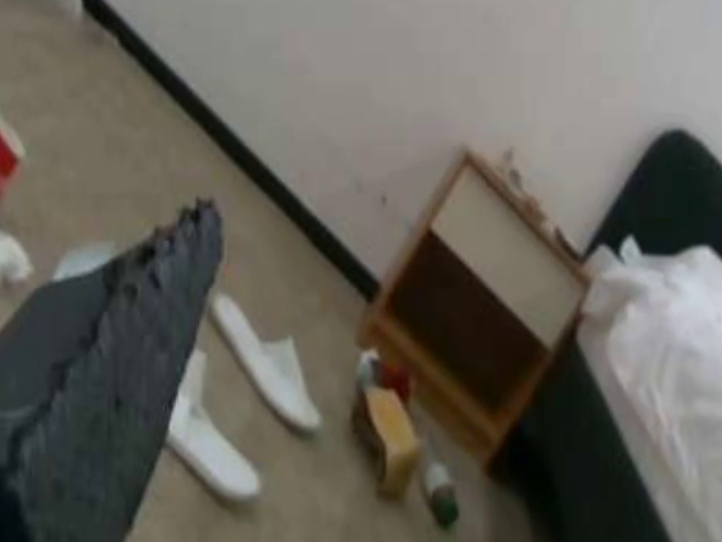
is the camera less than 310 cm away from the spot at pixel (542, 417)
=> Yes.
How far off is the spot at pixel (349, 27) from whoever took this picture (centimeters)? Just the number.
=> 196
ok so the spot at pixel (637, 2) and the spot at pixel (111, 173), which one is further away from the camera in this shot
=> spot at pixel (637, 2)
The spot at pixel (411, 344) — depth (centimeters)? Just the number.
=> 177
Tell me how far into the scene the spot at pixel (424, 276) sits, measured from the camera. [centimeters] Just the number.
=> 178
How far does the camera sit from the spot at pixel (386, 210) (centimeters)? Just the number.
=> 201
